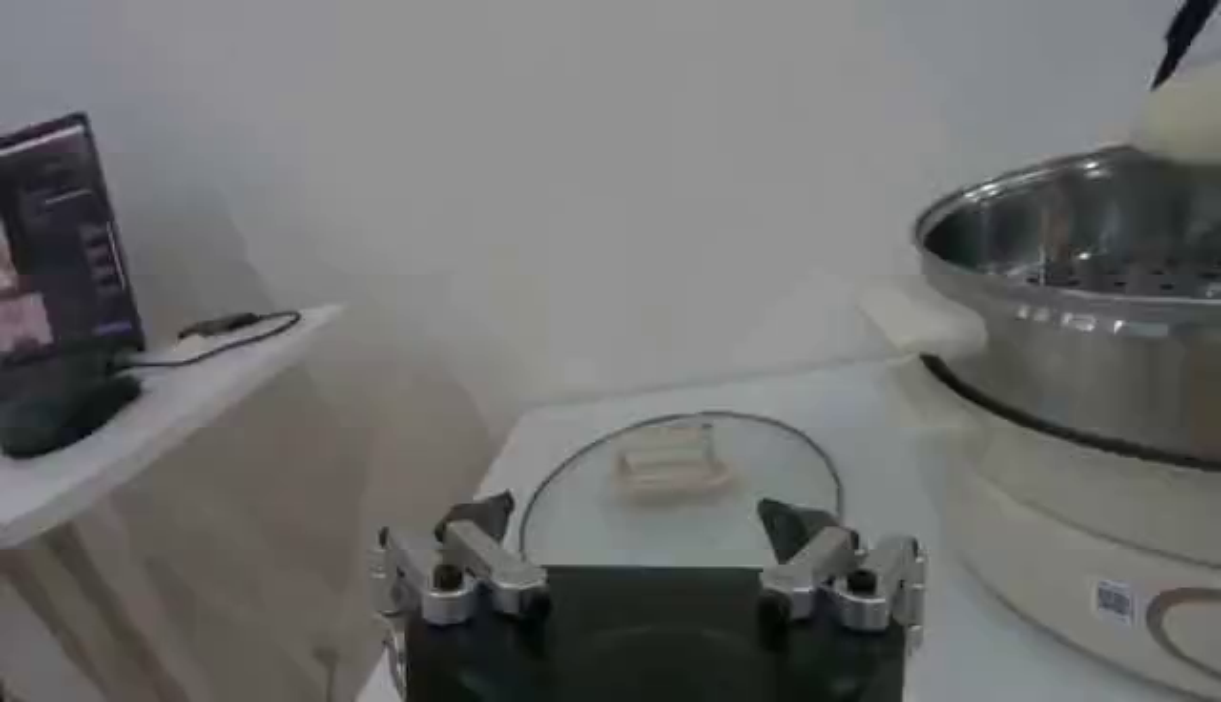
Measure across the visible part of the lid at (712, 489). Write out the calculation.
Actual size ≈ 28.8 cm
Opposite edges: (540, 489), (840, 489)
Size in the image = 840 − 540 = 300 px
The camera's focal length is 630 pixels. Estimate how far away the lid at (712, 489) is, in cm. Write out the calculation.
Distance = focal length × actual size ÷ size in the image = 630 × 28.8 ÷ 300 = 60.5 cm
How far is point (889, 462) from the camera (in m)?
0.545
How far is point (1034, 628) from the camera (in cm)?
37.5
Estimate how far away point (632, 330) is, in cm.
76.6
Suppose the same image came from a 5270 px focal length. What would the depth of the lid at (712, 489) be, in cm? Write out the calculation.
Distance = focal length × actual size ÷ size in the image = 5270 × 28.8 ÷ 300 = 505.9 cm
